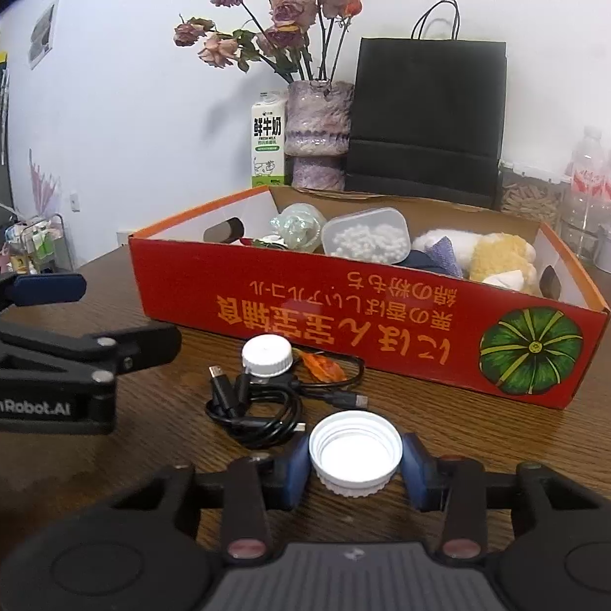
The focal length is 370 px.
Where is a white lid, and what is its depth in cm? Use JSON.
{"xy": [356, 449], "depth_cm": 14.7}
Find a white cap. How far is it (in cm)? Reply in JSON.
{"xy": [266, 353], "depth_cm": 20.9}
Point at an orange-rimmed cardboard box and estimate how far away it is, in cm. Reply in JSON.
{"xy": [473, 335], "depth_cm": 19.5}
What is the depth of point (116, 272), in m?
0.369
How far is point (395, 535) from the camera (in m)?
0.141
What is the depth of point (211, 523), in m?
0.130
